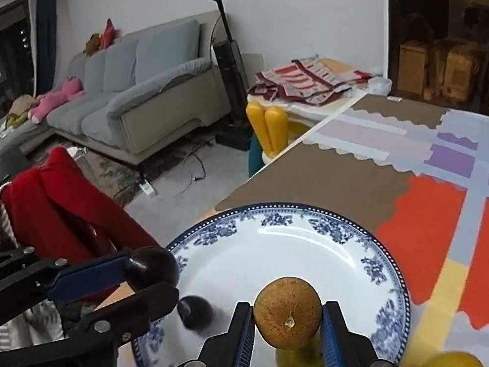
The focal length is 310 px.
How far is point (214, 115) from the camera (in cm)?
196.8
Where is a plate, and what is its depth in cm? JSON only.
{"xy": [242, 248], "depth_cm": 27.4}
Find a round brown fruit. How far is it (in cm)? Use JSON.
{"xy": [286, 308], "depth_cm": 10.6}
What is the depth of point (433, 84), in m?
1.055
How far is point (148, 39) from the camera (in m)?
1.834
